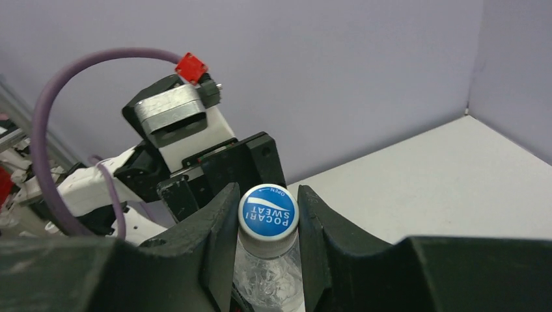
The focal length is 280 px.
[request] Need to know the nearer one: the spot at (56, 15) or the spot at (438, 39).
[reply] the spot at (56, 15)
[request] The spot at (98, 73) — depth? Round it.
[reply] 56cm
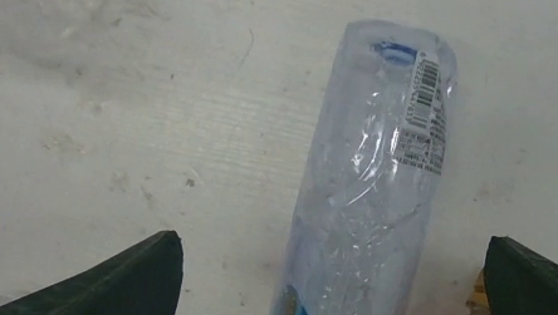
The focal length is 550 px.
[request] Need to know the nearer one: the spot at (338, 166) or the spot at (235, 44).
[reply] the spot at (338, 166)
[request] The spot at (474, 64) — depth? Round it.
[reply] 25cm
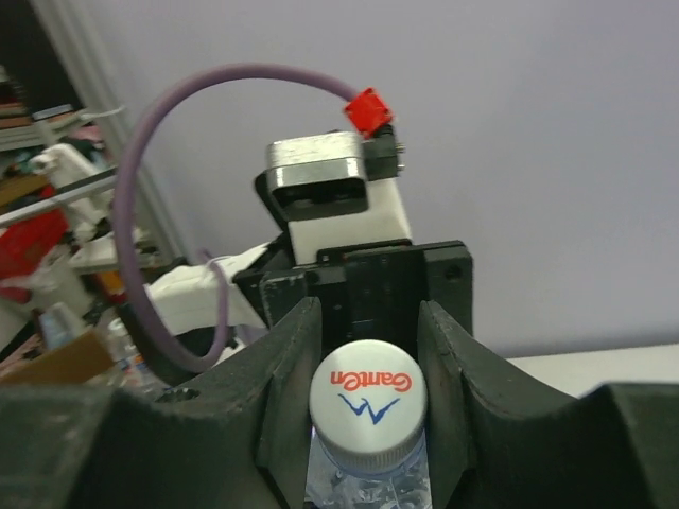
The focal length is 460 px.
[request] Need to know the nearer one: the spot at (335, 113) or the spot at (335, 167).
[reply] the spot at (335, 167)
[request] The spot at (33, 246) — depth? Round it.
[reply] 227cm
